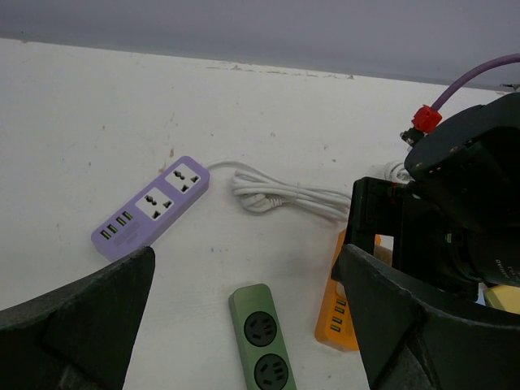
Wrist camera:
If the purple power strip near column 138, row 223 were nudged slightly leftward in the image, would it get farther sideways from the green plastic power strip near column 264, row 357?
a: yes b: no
a
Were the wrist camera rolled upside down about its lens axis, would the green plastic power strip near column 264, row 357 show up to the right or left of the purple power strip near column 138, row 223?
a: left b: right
a
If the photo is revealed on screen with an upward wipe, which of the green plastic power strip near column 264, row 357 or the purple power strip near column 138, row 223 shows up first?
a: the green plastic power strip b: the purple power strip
a
